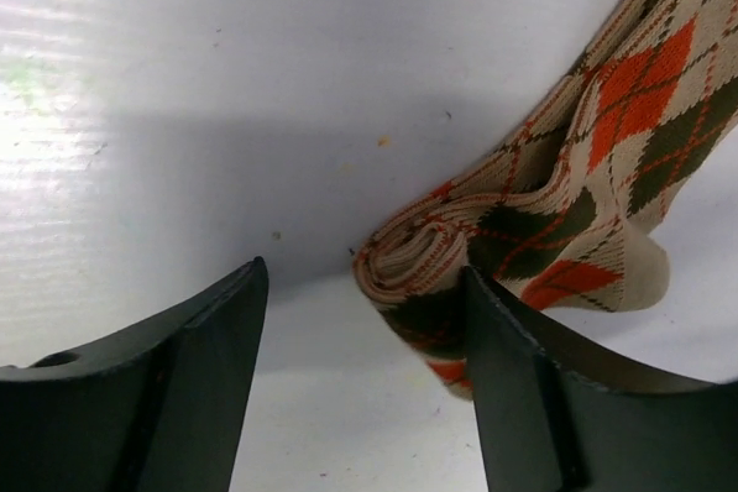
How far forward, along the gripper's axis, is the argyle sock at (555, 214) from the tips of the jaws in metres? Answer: About 0.019 m.
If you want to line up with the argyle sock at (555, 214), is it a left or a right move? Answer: Right.
